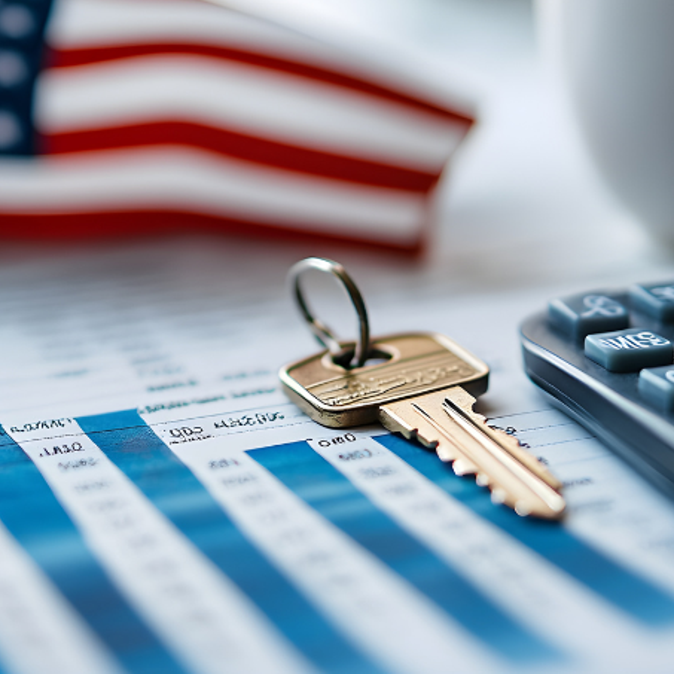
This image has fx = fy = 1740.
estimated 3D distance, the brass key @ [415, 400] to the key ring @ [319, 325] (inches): 0.9
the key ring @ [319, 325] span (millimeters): 16
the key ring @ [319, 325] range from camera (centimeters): 23.4
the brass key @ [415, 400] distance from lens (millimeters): 217
